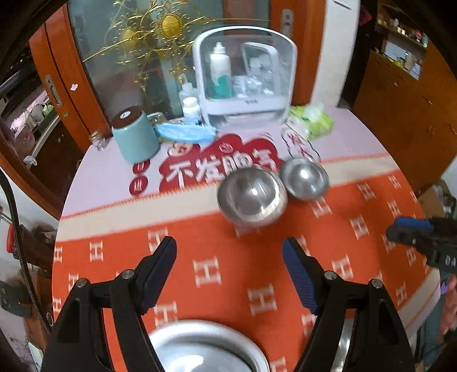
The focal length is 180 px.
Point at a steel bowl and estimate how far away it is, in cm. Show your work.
Location: (253, 195)
Opposite edges: (217, 197), (287, 197)
Span in pixels = 287 − 217 = 70 px
Real span ≈ 12.0 cm
Distance = focal length × real span / span in pixels = 180 × 12.0 / 70 = 30.9 cm
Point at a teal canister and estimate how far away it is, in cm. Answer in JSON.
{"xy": [134, 133], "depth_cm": 36.5}
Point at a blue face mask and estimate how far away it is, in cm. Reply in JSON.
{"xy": [168, 131], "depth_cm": 44.7}
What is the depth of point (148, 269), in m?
0.077
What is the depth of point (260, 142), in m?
0.460
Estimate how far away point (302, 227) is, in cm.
32.4
